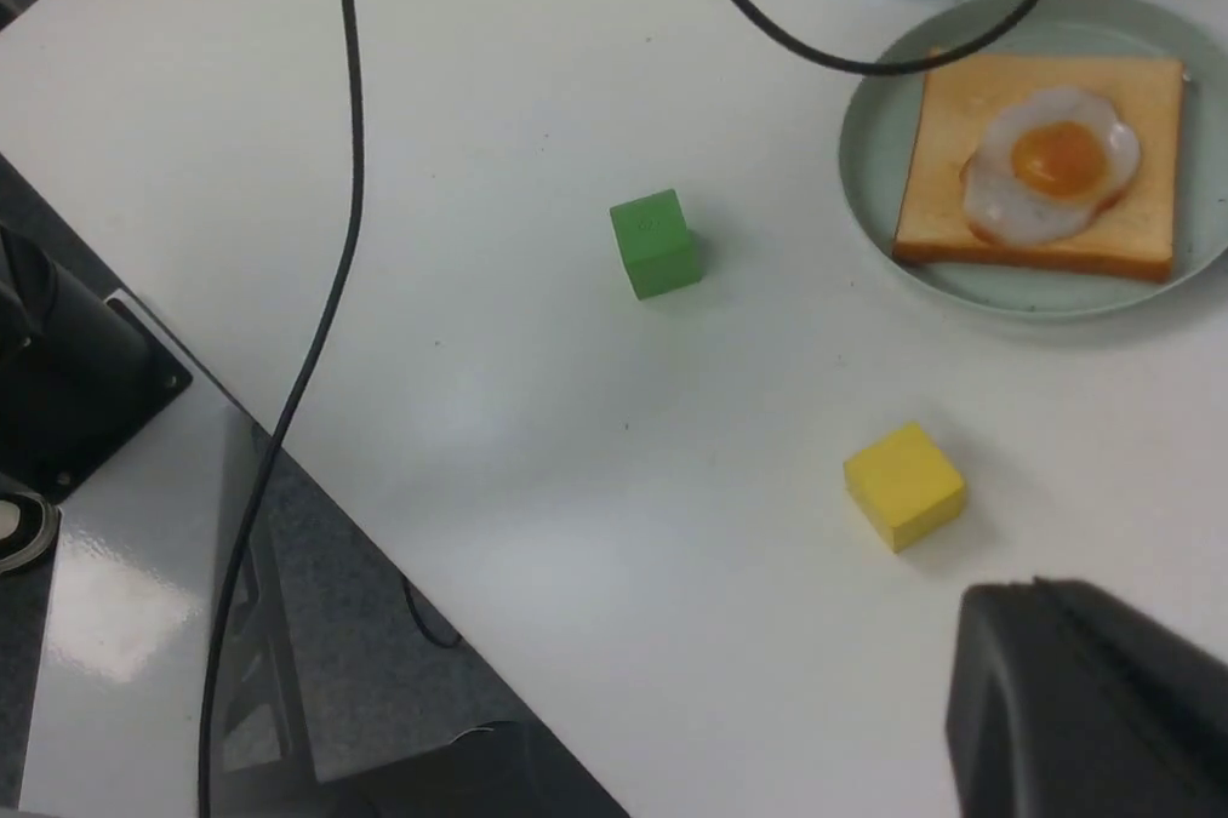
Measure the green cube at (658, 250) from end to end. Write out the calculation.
Actual span ≈ 4.8 cm
Edges: (642, 199), (671, 290)
Apparent span = sqrt((671 - 642)^2 + (290 - 199)^2) = 96 px
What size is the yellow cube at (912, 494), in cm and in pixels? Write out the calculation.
Actual span ≈ 4.3 cm
Edges: (878, 443), (935, 528)
Apparent span = sqrt((935 - 878)^2 + (528 - 443)^2) = 102 px
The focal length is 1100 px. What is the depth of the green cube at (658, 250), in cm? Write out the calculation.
Depth = focal length * actual span / apparent span = 1100 * 4.8 / 96 = 55.0 cm
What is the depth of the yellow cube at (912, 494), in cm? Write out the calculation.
Depth = focal length * actual span / apparent span = 1100 * 4.3 / 102 = 46.4 cm
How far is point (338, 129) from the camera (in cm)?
67.3
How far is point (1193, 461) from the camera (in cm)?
46.1
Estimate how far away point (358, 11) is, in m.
0.714
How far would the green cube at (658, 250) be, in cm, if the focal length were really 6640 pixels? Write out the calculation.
Depth = focal length * actual span / apparent span = 6640 * 4.8 / 96 = 332.0 cm
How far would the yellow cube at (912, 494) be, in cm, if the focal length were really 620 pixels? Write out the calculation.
Depth = focal length * actual span / apparent span = 620 * 4.3 / 102 = 26.1 cm
